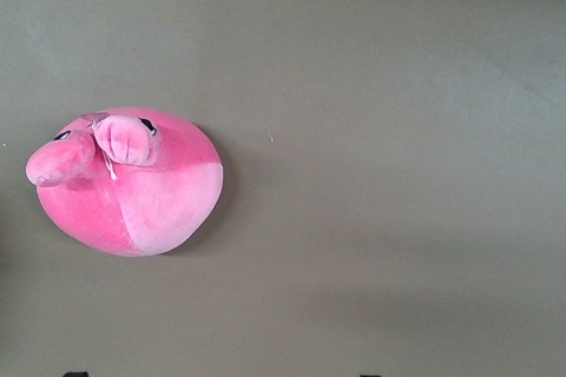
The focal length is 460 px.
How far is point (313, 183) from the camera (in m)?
0.552
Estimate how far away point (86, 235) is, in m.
0.453
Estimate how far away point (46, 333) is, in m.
0.590
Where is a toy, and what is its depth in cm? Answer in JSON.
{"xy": [127, 178], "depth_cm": 40.8}
